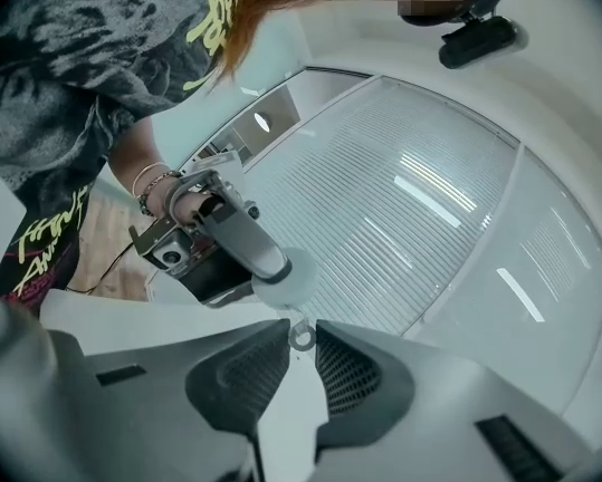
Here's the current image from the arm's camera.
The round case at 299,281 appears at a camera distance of 12 cm.
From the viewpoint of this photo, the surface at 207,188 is 16 cm away.
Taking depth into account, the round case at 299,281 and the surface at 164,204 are 17 cm apart.
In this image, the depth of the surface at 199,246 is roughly 17 cm.
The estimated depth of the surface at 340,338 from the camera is 8 cm.
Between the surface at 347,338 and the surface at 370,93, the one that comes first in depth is the surface at 347,338.
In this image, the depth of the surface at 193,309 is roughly 30 cm.
